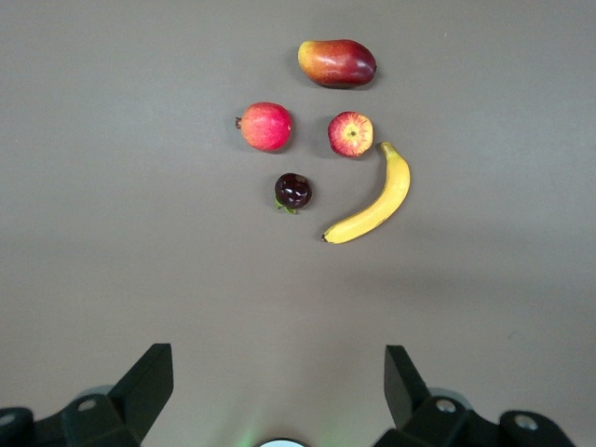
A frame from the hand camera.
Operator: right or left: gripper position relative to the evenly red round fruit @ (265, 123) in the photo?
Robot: right
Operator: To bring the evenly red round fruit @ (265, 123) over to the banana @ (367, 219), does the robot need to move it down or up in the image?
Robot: down
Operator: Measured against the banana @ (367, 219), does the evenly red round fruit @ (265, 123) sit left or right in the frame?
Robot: left
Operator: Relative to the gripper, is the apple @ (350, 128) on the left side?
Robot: Nope.
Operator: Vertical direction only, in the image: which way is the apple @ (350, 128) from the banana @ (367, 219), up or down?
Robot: up
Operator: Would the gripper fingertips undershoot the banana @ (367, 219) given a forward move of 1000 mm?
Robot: Nope.
